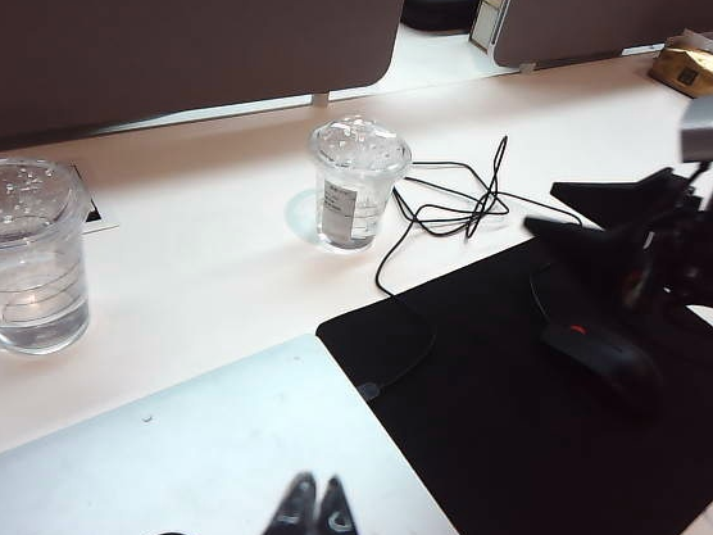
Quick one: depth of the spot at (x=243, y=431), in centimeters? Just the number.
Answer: 40.6
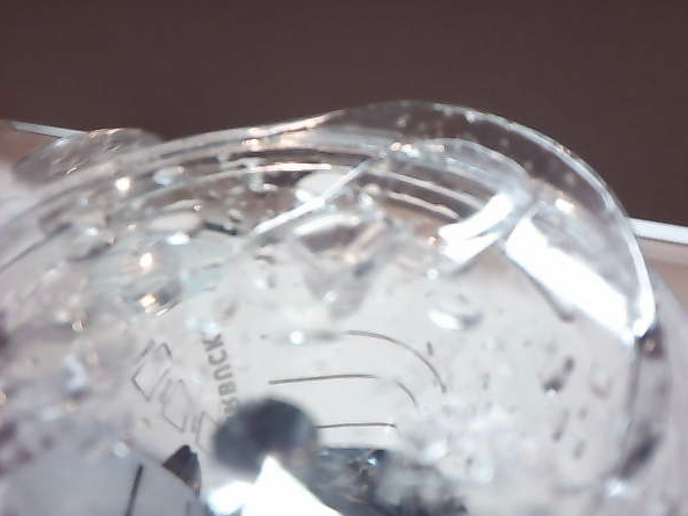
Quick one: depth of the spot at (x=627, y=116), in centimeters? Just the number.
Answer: 38.8
